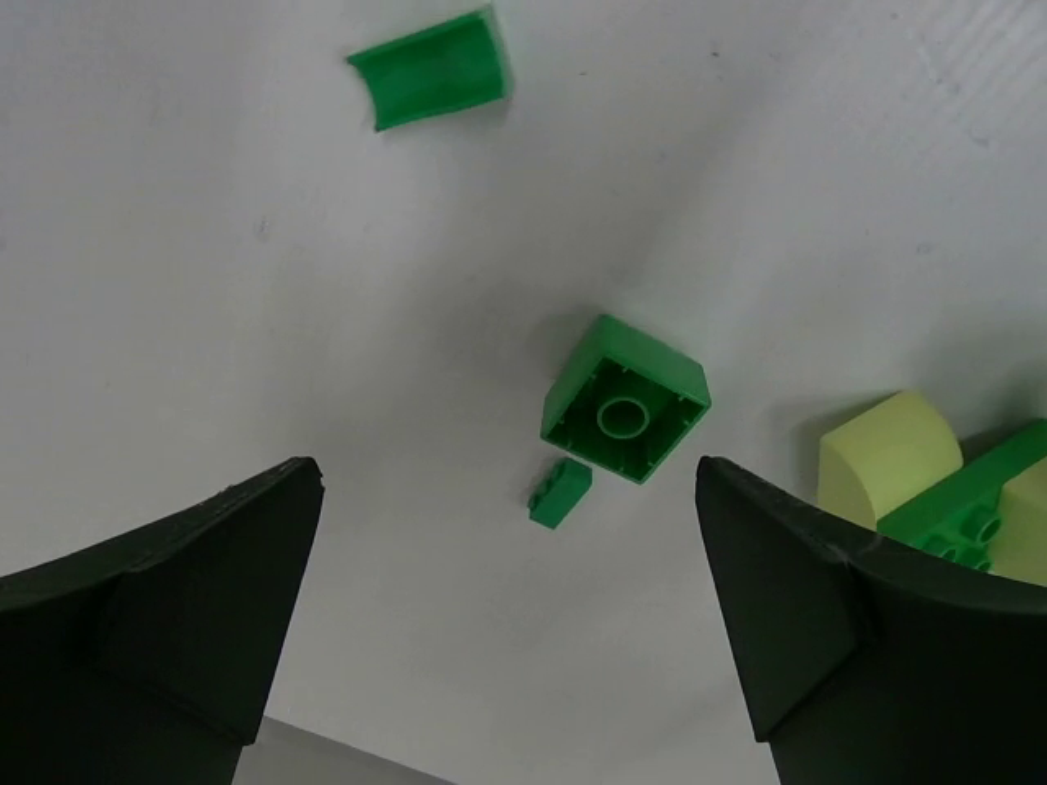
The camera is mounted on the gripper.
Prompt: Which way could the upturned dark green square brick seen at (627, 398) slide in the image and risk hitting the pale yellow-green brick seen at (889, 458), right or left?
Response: right

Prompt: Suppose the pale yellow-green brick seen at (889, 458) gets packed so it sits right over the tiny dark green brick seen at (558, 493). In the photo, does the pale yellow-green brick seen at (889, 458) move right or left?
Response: left

